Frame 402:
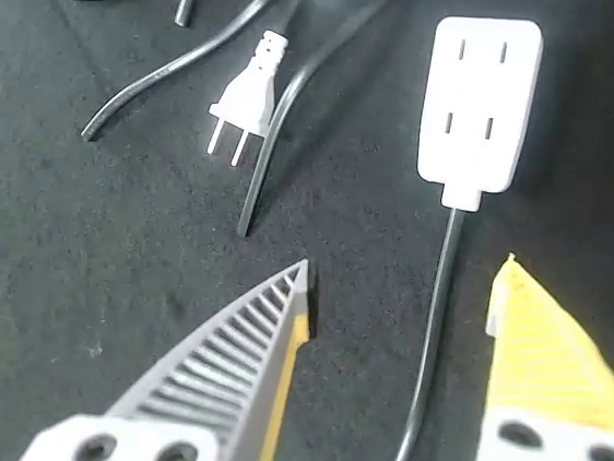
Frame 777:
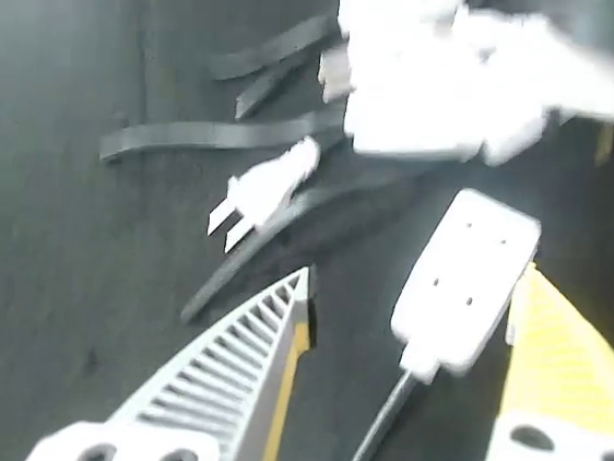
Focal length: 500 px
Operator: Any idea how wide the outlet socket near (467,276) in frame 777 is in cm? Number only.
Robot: 3.2
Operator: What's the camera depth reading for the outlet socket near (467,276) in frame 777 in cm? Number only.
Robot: 16.2
